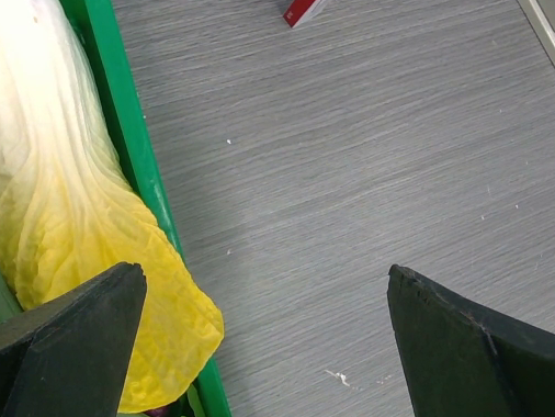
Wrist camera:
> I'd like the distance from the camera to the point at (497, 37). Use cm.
34
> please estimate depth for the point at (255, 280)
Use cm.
29
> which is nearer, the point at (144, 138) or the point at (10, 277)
point at (10, 277)
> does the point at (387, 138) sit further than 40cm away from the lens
No
